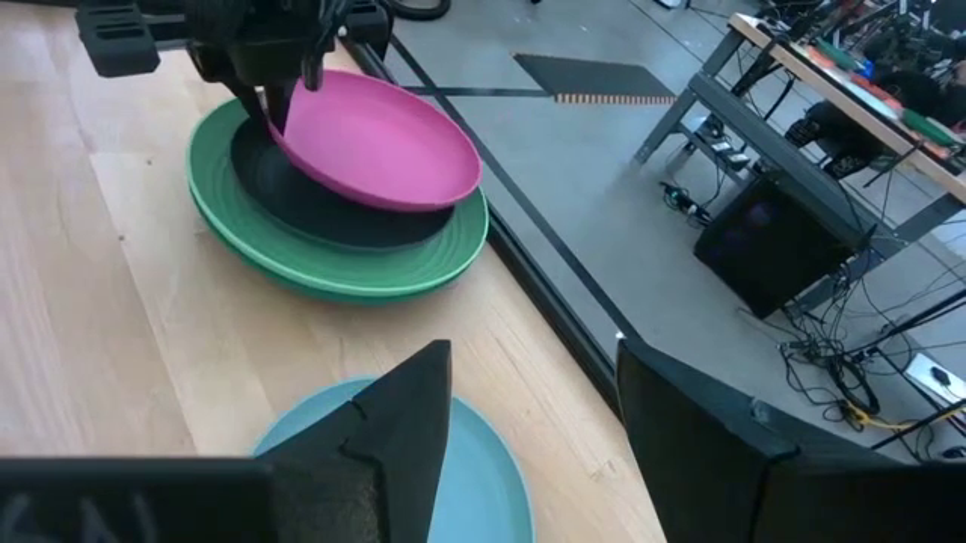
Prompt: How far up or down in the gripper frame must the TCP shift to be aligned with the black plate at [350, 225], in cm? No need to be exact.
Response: down: 4 cm

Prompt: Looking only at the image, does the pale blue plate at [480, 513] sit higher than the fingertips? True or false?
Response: false

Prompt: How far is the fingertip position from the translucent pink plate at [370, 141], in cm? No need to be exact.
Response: 41 cm

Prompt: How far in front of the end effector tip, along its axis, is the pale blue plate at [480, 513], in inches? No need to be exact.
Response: 6 in

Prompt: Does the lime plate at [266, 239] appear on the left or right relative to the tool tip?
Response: left

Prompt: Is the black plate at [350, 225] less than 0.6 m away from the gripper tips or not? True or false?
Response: true

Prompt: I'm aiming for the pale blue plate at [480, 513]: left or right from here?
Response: left

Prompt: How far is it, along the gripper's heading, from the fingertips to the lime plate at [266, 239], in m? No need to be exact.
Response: 0.25 m

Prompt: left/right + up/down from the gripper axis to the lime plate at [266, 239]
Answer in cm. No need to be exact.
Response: left: 17 cm, then down: 5 cm

